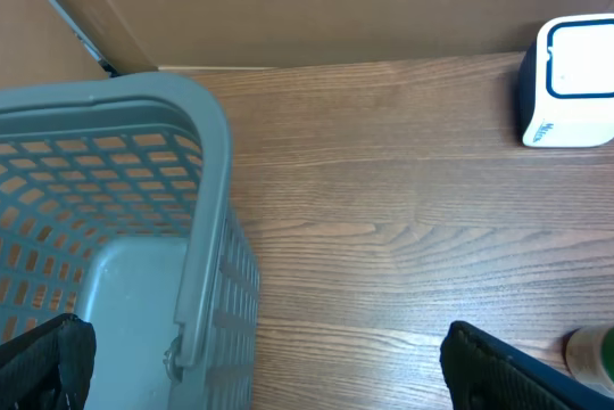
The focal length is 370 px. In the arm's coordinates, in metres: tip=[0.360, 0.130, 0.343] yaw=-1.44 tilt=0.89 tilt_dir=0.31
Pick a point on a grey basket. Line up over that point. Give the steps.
Grey basket: at (66, 214)
Where the gripper would land: (329, 362)
Error right in the image ≈ -0.280 m
Error up in the image ≈ 0.150 m
Image right, in the arm's axes = (cos(yaw), sin(yaw)) = (cos(-1.44), sin(-1.44)) = (0.130, -0.991)
Image up, in the arm's axes = (-sin(yaw), cos(yaw)) = (0.991, 0.130)
Move = error right * image right + error up * image up = -0.280 * (0.130, -0.991) + 0.150 * (0.991, 0.130) = (0.112, 0.297) m
New position = tip + move = (0.360, 0.130) + (0.112, 0.297) = (0.472, 0.427) m
Distance to move = sqrt(0.112^2 + 0.297^2) = 0.317 m
Already lined up (within 0.02 m)? 0.317 >= 0.02, so no
